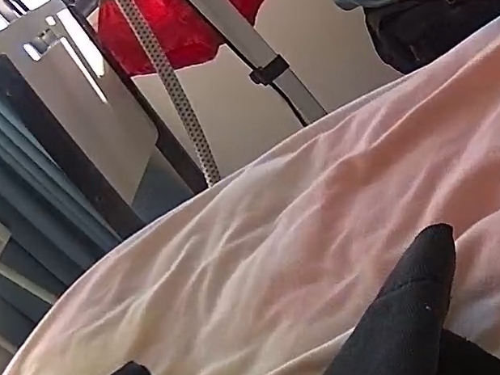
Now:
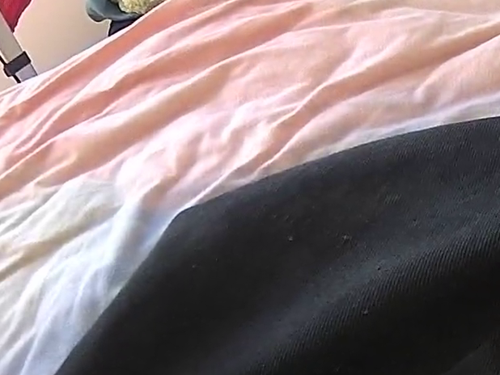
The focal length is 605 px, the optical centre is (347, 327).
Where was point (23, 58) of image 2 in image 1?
[278, 63]
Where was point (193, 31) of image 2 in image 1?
out of view
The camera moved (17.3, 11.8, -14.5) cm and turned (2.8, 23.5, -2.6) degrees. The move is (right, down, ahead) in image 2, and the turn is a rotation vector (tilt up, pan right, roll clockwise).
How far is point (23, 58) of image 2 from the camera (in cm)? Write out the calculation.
Same point in image 1: (278, 63)
Lens distortion: too large to triangulate
Depth ≈ 95.3 cm
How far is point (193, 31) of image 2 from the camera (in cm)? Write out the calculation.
Same point in image 1: out of view, so can't triangulate
Depth ≈ 47.0 cm
